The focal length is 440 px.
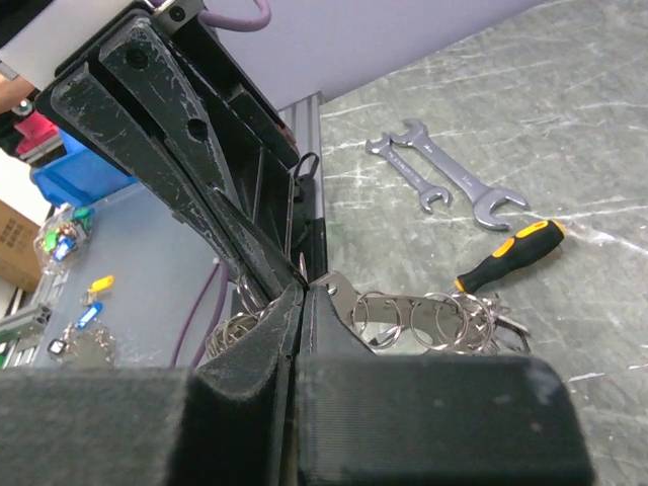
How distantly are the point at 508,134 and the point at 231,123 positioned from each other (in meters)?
0.391

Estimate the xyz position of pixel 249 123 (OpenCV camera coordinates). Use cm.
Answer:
(-3.5, -5.7, 20.8)

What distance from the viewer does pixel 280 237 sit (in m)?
0.207

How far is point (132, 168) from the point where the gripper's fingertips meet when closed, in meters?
0.093

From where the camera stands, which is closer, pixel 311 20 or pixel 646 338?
pixel 646 338

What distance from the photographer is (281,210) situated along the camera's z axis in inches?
8.45

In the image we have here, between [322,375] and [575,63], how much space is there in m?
0.597

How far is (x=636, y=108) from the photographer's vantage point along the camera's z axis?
43.3 cm

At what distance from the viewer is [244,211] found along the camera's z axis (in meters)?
0.188

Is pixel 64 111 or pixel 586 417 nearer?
pixel 64 111

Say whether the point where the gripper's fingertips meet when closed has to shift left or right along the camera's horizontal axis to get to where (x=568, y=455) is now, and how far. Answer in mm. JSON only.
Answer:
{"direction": "right", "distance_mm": 22}

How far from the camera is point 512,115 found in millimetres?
504

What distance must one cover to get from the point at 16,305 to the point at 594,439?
9.823 ft

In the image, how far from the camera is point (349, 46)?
664 mm

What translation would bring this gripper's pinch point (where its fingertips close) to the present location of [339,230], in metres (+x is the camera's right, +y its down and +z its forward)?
(0.024, -0.033, 0.380)

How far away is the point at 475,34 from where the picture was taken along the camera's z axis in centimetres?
62.7

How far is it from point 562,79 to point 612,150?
128 millimetres

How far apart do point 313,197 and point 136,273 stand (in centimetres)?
30.9

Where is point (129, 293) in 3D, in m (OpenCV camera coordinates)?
(-0.290, 0.074, 0.653)

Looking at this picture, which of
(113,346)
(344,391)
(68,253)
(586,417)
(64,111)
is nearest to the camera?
(344,391)

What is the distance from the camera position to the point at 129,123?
0.566ft

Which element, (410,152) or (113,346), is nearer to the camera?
(410,152)

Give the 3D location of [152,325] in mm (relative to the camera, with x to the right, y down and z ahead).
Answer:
(-229, 110, 585)

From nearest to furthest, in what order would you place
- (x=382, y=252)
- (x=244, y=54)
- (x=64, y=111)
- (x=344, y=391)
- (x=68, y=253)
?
1. (x=344, y=391)
2. (x=64, y=111)
3. (x=382, y=252)
4. (x=244, y=54)
5. (x=68, y=253)

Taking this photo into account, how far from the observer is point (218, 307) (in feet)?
1.774

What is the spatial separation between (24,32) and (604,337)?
397mm

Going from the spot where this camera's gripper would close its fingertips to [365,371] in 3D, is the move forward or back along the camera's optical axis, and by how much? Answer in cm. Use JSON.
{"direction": "back", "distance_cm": 11.6}
